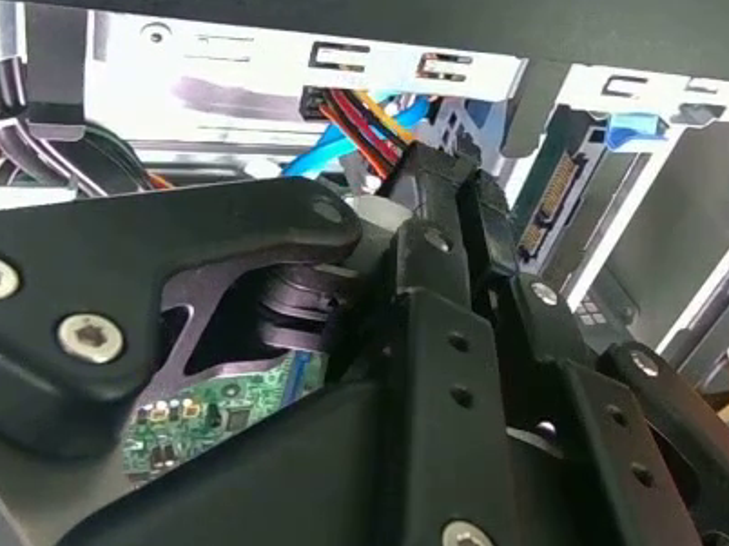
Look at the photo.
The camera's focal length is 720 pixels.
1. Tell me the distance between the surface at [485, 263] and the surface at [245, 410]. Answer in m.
0.358 m
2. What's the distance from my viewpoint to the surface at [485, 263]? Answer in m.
0.135 m
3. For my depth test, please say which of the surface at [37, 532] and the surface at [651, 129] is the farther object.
the surface at [651, 129]
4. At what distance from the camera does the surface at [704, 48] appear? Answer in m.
0.152 m
